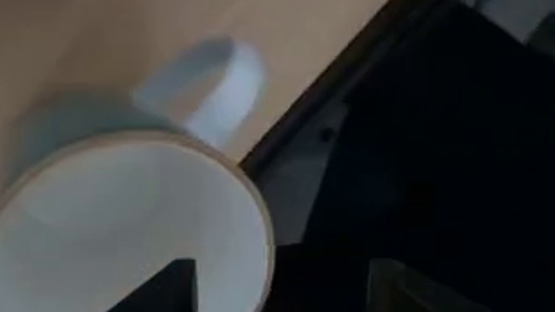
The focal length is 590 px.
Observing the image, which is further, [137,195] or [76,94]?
[76,94]

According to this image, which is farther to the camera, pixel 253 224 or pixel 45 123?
pixel 45 123

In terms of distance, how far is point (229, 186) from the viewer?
0.19 m

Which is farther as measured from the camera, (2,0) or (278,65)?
(278,65)

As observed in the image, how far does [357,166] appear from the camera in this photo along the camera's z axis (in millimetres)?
357

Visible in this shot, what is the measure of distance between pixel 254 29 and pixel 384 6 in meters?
0.08

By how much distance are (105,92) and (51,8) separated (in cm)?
4.5

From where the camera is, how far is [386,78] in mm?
348

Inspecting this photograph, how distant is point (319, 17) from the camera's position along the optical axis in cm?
31.9

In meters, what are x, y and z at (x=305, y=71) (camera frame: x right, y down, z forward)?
(0.015, -0.046, 0.325)

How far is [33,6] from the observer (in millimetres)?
254

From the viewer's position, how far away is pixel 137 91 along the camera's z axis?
0.941 feet

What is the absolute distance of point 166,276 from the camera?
0.09 meters

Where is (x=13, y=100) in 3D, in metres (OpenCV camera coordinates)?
(-0.122, -0.026, 0.262)

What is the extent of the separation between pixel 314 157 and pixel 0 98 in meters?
0.17

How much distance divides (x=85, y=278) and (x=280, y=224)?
17.7 cm

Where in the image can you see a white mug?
(128, 275)

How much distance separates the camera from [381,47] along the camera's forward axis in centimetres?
34.0
